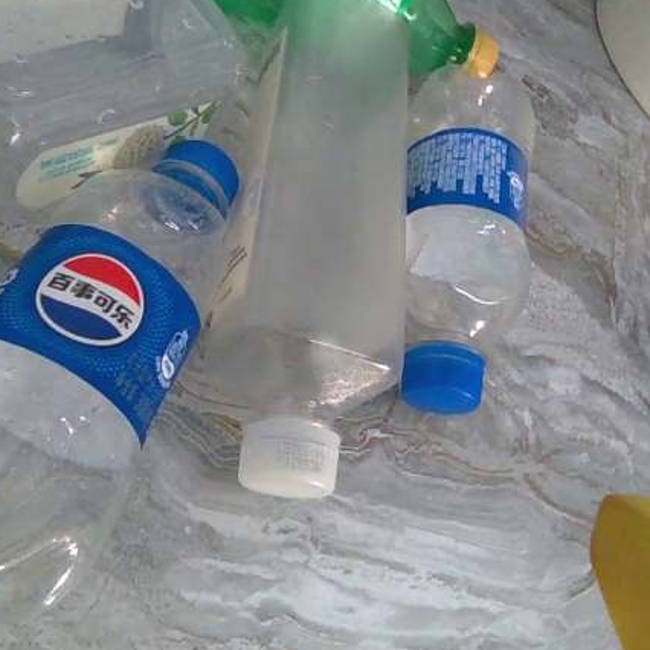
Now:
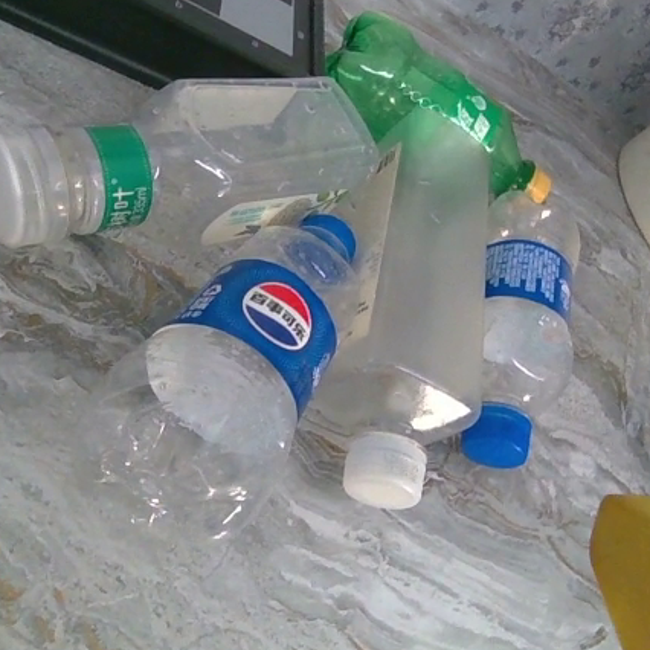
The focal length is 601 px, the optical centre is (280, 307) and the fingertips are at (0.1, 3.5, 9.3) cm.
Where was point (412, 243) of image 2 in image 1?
[302, 161]
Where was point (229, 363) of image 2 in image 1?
[10, 384]
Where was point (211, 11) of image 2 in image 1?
out of view
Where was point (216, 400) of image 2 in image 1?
[1, 433]
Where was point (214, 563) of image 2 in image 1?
[89, 602]
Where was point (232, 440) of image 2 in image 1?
[40, 479]
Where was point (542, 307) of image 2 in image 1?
[485, 212]
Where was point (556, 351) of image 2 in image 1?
[507, 266]
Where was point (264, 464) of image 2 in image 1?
[92, 500]
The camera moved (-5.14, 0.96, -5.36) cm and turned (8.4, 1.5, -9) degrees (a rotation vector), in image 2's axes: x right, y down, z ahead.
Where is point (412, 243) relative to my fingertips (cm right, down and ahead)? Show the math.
Match in image 1: (302, 161)
Lens distortion: small
Without the rotation = (302, 161) rotated by (-8.4, -1.5, 9) degrees = (301, 255)
Shift in x = 301 - 412 = -111 px
Pixels from centre = 301 - 280 = 21 px
Depth = (focal length · move right - pixels from centre · move ahead) / shift = (601 · (-5.14) - 21 · (-5.36)) / (-111) = (-3089.14 - (-112.56)) / (-111) = -2976.58 / (-111) = 26.8 cm
Right of the camera = (x - centre x) · depth / focal length = (412 - 280) · 26.8 / 601 = 5.9 cm
Down from the camera = (y - centre y) · depth / focal length = (243 - 307) · 26.8 / 601 = -2.9 cm
From the fingertips = (right, down, depth) - fingertips = (5.9, -2.9, 26.8) - (0.1, 3.5, 9.3) = (5.8, -6.4, 17.5) cm
If I closed now, would that point be between the fingertips? no
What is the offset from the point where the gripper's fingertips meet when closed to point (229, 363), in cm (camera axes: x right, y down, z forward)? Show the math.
Match in image 1: (10, 384)
Lens distortion: small
Without the rotation = (10, 384) rotated by (-8.4, -1.5, 9) degrees = (-32, 430)
Shift in x = -32 - 229 = -261 px
Pixels from centre = -32 - 280 = -312 px
Depth = (focal length · move right - pixels from centre · move ahead) / shift = (601 · (-5.14) - (-312) · (-5.36)) / (-261) = (-3089.14 - 1672.32) / (-261) = -4761.46 / (-261) = 18.2 cm
Right of the camera = (x - centre x) · depth / focal length = (229 - 280) · 18.2 / 601 = -1.5 cm
Down from the camera = (y - centre y) · depth / focal length = (363 - 307) · 18.2 / 601 = 1.7 cm
From the fingertips = (right, down, depth) - fingertips = (-1.5, 1.7, 18.2) - (0.1, 3.5, 9.3) = (-1.6, -1.8, 8.9) cm
If I closed now, would that point be between the fingertips? no
